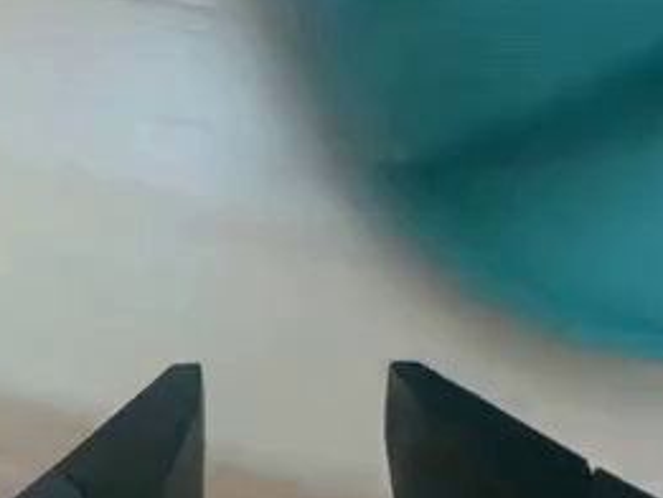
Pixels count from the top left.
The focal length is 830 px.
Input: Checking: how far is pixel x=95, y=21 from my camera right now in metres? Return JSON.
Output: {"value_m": 0.179}
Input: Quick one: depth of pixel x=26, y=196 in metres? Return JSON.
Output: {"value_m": 0.171}
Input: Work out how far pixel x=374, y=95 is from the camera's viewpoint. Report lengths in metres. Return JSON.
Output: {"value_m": 0.184}
